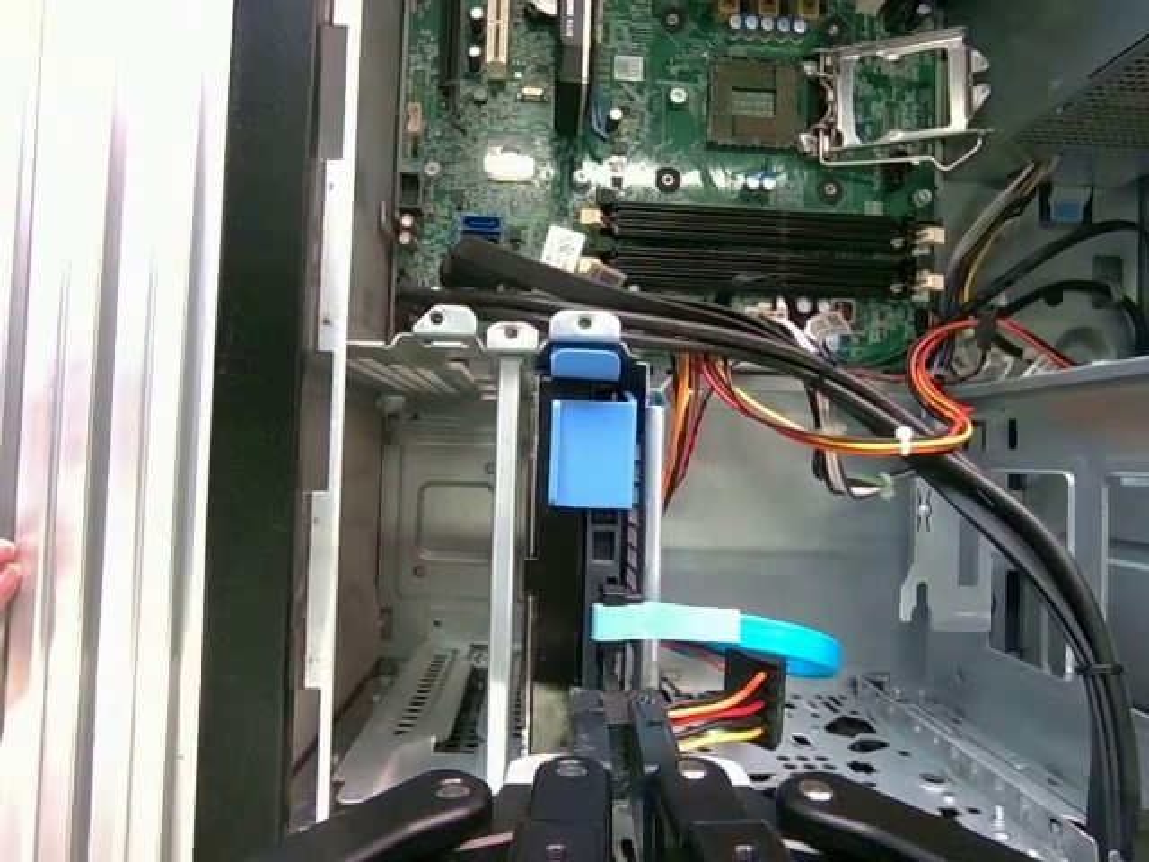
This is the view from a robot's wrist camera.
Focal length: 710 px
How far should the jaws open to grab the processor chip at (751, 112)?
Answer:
About 4.0 centimeters.
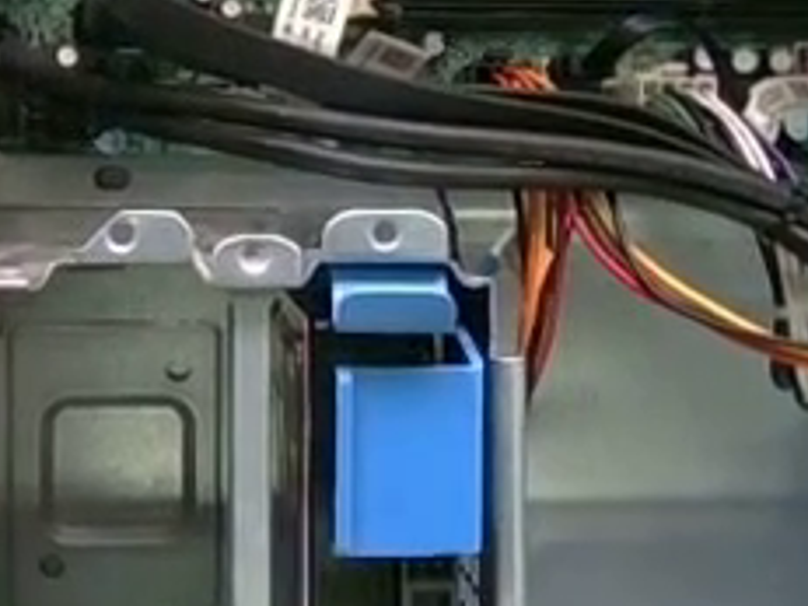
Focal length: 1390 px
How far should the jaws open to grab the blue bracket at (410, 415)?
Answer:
About 2.1 centimeters.
